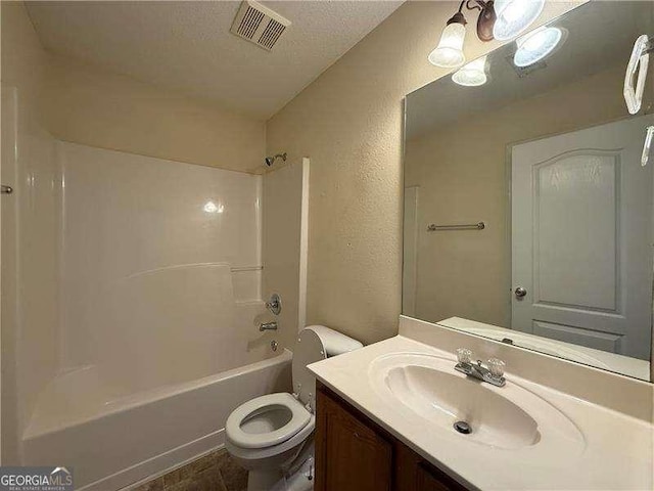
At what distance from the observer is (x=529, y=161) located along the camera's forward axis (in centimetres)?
85

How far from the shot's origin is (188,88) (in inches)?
74.3

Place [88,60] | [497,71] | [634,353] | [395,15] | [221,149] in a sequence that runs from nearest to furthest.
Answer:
[634,353] < [497,71] < [395,15] < [88,60] < [221,149]

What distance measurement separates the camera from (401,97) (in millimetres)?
1191

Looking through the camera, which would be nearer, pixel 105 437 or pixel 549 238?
pixel 549 238

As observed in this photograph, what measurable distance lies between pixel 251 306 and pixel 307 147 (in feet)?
4.61

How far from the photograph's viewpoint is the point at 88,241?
167 centimetres

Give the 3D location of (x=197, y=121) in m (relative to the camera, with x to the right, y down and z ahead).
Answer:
(-1.05, -1.01, 2.07)

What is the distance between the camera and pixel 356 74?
4.69 feet

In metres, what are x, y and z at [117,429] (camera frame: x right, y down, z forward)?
(-1.04, 0.91, 1.26)

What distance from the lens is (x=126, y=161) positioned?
5.89ft

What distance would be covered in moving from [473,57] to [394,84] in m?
0.35

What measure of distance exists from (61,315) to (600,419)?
247cm

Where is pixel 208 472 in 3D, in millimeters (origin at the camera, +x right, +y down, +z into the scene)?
(-658, 1261, 1418)

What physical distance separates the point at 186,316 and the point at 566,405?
216cm

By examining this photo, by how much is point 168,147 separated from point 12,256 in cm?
120

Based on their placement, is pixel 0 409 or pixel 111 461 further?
pixel 111 461

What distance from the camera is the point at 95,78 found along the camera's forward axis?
169cm

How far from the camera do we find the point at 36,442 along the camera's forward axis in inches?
42.8

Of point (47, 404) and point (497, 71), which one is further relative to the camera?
point (47, 404)

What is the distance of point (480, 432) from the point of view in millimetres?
724

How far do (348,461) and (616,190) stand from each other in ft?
3.47

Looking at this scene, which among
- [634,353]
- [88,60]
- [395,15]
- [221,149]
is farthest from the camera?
[221,149]
